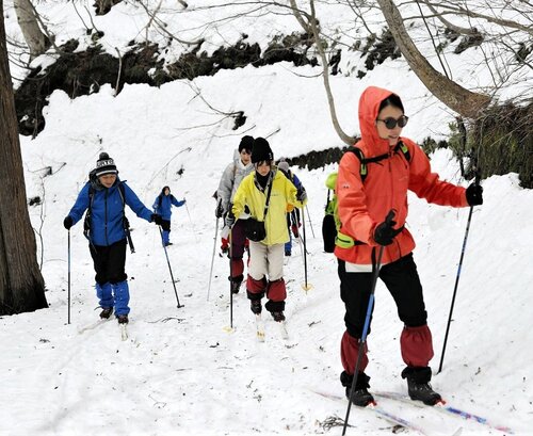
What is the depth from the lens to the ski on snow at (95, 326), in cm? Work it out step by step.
Opposite edges: (77, 333), (109, 318)
Physical size across the line of sight ≈ 45.0 cm
Size in the image = √((109 − 77)² + (333 − 318)²) = 35 px
Focal length ≈ 530 px
Depth = focal length × physical size / size in the image = 530 × 45.0 / 35 = 681.4 cm
